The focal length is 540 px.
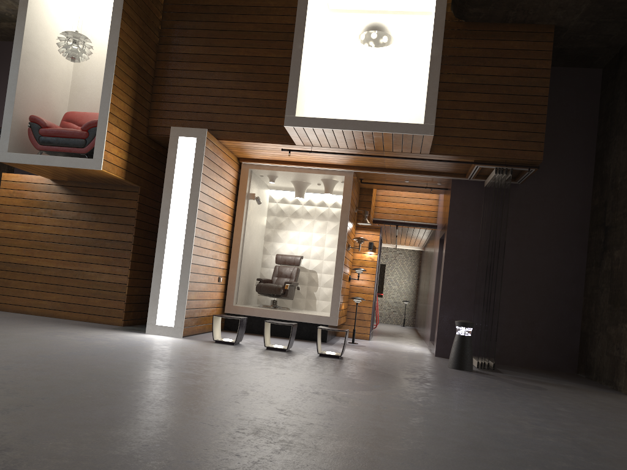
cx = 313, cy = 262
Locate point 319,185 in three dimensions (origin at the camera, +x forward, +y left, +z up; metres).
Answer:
(10.56, -0.11, 1.49)

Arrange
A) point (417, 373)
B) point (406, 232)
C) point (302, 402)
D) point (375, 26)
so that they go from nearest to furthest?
point (302, 402) → point (417, 373) → point (375, 26) → point (406, 232)

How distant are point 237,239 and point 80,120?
314 cm

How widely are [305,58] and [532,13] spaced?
127 inches

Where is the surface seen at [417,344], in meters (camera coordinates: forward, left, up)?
(11.29, -2.16, -1.71)

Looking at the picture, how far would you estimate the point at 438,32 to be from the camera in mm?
7129

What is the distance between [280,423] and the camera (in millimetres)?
3599

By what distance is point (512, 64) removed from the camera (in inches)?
310

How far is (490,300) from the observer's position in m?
7.93

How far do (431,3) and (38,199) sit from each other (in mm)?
7109

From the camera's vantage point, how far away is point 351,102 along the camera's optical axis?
899cm

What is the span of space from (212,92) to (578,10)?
538cm

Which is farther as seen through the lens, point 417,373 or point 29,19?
point 29,19

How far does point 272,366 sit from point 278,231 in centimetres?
547

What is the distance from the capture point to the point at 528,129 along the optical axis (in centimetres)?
778

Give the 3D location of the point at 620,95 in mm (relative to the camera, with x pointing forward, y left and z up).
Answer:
(8130, -4603, 2504)

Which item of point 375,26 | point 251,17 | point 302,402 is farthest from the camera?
point 251,17

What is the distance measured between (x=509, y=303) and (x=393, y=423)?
18.9 feet

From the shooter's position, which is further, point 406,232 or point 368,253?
point 406,232

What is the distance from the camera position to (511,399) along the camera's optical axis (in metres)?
5.56

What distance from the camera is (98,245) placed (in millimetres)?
8649

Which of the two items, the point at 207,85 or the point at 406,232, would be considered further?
the point at 406,232

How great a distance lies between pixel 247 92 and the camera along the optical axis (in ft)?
27.7
